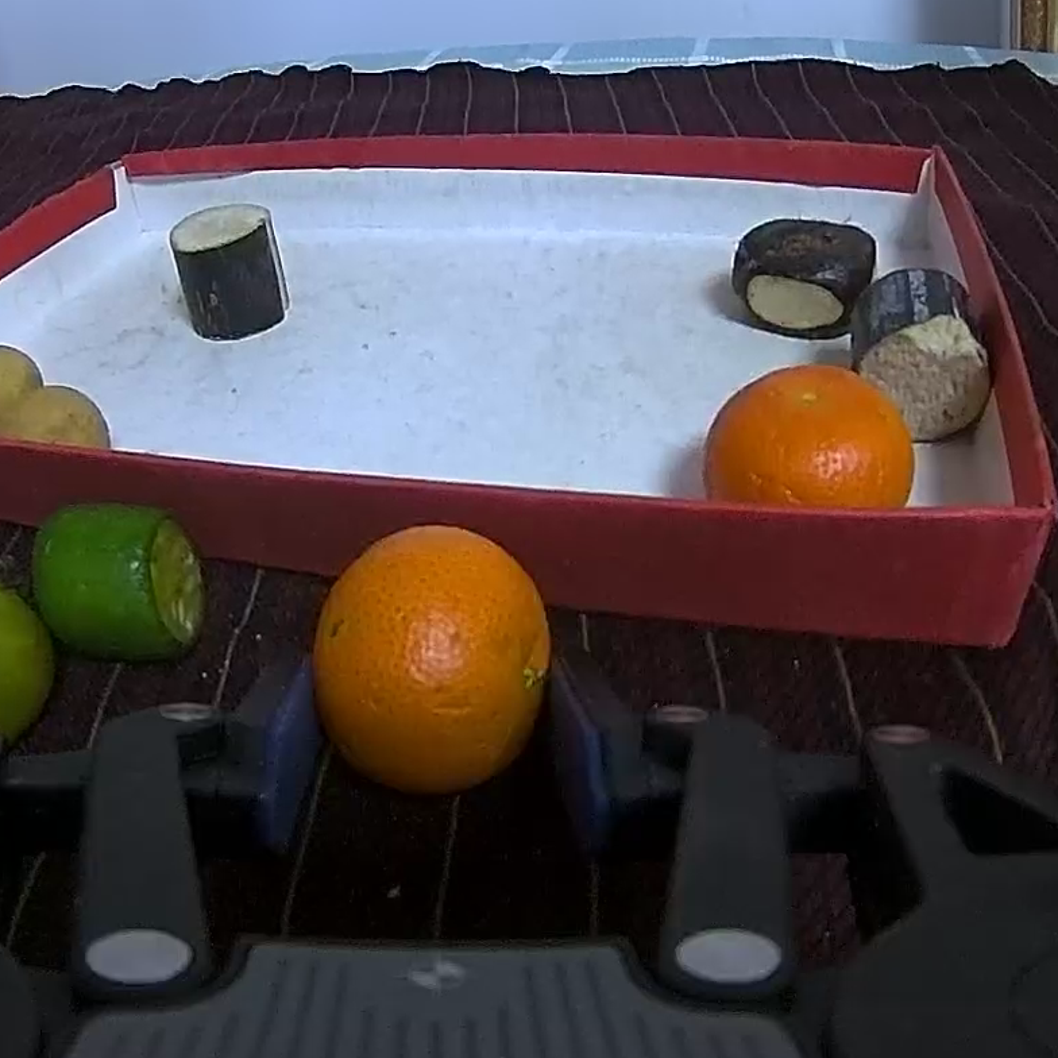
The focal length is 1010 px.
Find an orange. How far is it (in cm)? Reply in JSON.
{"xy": [432, 657], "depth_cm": 13.0}
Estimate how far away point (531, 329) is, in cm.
29.2
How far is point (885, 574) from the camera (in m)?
0.16
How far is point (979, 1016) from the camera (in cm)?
4.6
